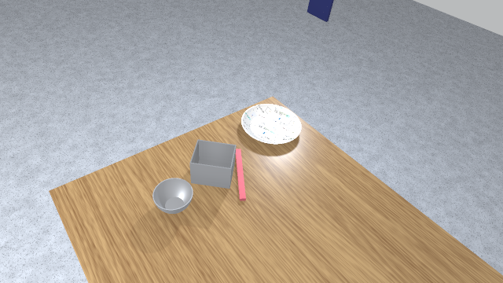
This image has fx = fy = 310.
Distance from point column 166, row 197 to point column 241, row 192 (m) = 0.183 meters
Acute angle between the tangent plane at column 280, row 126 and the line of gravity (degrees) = 90 degrees
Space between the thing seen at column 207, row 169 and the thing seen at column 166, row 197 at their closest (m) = 0.030 meters
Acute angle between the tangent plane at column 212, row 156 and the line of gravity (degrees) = 0 degrees
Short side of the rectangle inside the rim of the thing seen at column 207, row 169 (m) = 0.077 meters
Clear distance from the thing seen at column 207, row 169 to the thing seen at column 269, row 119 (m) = 0.099 meters
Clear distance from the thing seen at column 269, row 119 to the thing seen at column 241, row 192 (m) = 0.050 meters
